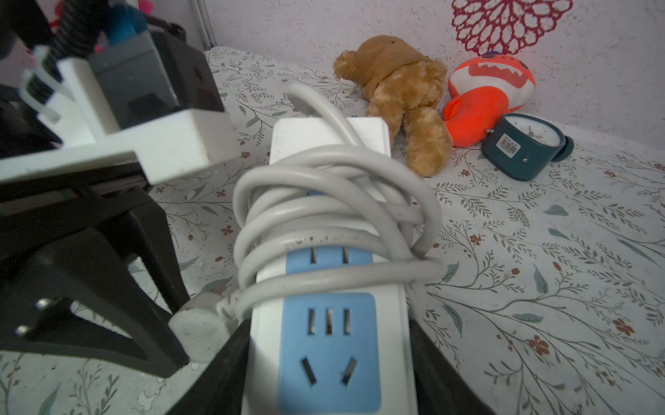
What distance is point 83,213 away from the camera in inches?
4.05

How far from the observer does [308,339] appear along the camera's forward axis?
0.242 feet

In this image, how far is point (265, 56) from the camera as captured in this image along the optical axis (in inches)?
25.61

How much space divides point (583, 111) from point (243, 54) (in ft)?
2.563

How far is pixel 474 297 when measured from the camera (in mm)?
241

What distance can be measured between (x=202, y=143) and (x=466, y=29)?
544 mm

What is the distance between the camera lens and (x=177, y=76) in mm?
80

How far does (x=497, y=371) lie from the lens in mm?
202

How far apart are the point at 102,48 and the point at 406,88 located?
13.41 inches

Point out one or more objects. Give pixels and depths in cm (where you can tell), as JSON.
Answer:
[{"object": "cord", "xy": [324, 215]}, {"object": "power strip", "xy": [329, 353], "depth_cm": 7.2}]

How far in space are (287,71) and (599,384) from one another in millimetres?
687

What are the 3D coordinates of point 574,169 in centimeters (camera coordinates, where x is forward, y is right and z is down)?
(36.6, 38.6, -4.9)

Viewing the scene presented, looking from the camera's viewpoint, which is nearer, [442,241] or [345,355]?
[345,355]

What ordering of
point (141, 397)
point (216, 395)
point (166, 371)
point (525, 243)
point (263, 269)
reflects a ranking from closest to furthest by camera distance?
point (216, 395)
point (263, 269)
point (166, 371)
point (141, 397)
point (525, 243)

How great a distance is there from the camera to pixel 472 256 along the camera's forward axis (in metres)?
0.270

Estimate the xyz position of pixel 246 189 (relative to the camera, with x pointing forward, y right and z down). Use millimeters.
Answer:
(87, -31, -5)

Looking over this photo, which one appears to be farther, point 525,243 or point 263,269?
point 525,243

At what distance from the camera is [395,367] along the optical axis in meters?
0.072
